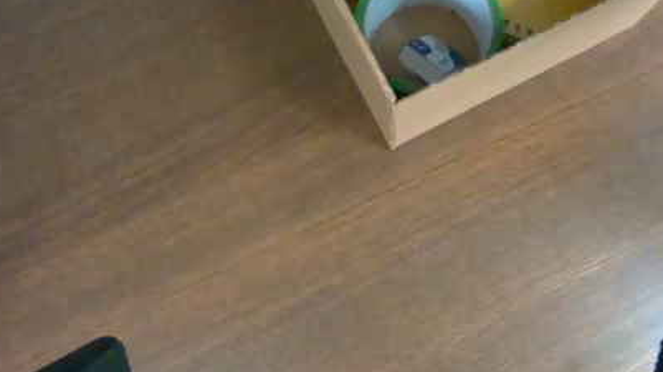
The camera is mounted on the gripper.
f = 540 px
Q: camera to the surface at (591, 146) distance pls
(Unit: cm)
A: 34.3
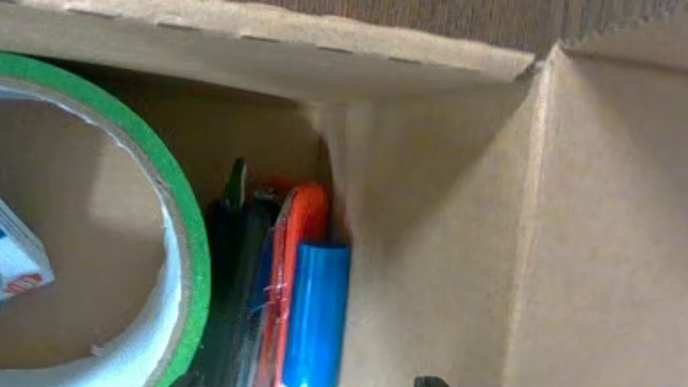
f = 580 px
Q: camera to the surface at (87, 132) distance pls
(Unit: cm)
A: 15.4
